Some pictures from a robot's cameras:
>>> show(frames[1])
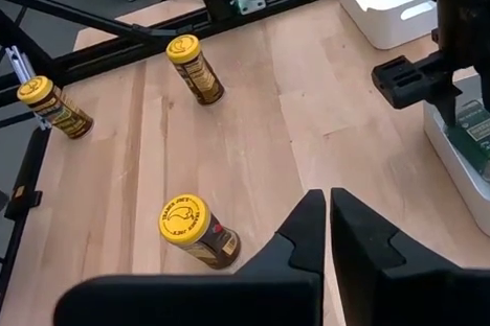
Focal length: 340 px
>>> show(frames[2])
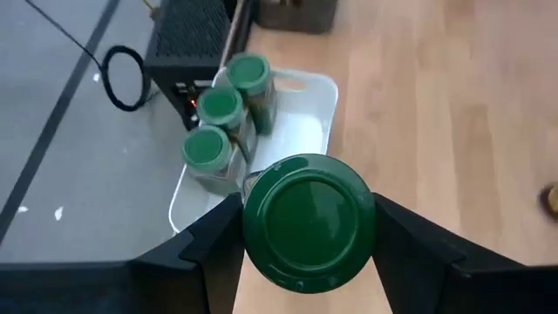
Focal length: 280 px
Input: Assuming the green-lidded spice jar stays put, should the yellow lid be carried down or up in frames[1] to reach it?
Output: up
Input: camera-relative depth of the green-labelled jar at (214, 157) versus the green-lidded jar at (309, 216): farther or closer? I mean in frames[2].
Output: farther
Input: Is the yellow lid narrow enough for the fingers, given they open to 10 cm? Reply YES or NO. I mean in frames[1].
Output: YES
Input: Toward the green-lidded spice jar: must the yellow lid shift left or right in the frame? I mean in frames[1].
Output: right
